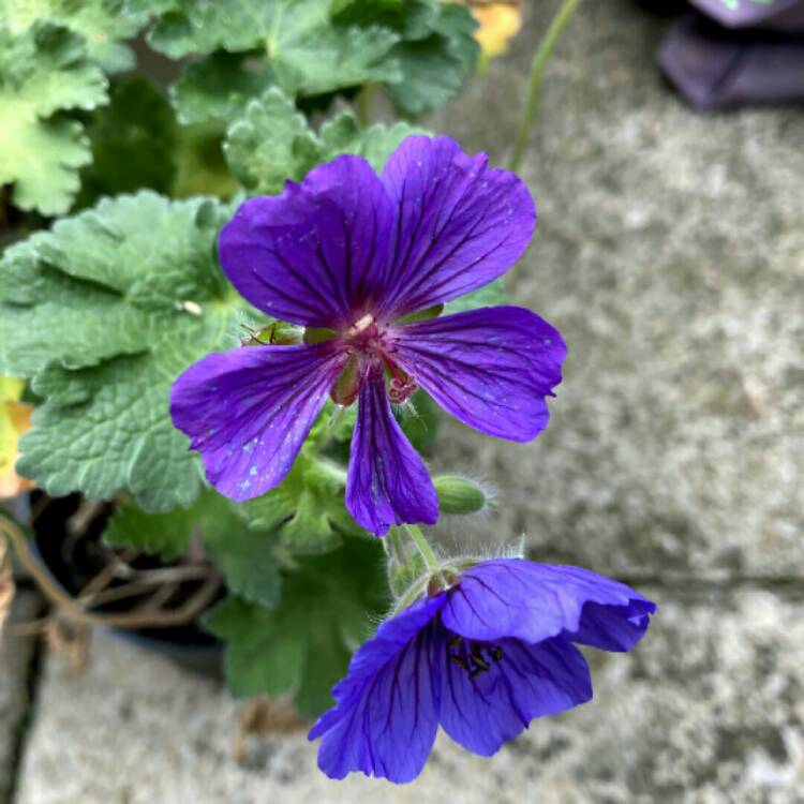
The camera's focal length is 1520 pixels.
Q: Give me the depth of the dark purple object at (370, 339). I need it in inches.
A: The depth is 7.3 in.
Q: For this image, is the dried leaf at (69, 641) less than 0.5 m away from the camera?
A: yep
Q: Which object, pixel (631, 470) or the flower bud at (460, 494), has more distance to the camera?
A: Pixel (631, 470) is deeper.
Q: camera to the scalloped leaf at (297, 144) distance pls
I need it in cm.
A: It's 22.5 cm away.
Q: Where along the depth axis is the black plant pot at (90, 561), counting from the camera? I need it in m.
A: Maybe 0.287 m.
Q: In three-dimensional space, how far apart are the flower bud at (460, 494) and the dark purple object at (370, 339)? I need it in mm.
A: I get 25 mm.
